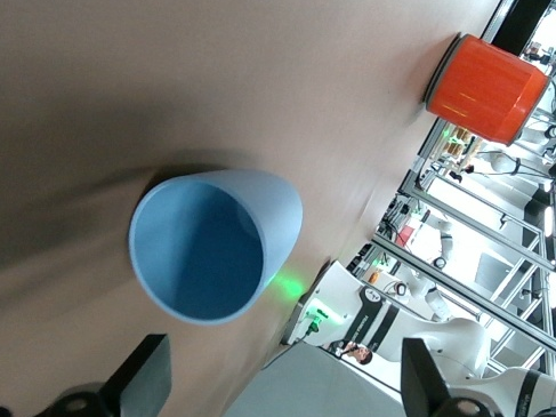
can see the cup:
true
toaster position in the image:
not in view
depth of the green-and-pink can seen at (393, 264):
green-and-pink can not visible
